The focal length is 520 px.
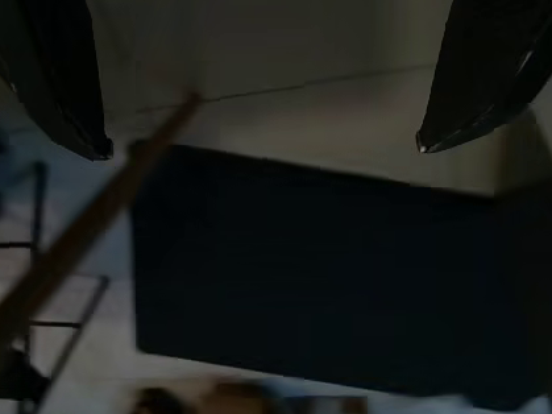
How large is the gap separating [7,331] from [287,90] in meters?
0.629

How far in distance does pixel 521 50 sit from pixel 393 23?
0.855 m

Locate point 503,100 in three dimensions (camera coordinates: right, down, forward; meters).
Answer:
(0.036, -0.017, 0.090)

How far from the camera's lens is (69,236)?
0.612 metres

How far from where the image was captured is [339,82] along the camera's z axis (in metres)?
0.942

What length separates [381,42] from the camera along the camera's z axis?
2.938 feet

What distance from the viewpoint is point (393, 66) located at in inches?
36.10

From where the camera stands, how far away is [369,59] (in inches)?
35.92

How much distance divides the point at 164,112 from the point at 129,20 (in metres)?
0.182

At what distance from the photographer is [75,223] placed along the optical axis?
63.5 centimetres

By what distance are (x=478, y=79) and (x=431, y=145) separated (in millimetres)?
23

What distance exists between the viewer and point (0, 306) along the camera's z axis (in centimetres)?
51.6

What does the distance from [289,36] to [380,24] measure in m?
0.144

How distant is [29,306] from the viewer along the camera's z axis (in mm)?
533

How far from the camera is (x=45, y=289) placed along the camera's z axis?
0.559 m

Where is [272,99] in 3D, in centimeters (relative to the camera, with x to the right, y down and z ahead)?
(-0.8, -19.3, 97.2)

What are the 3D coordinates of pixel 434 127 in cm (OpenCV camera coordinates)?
(3.1, -1.6, 11.1)
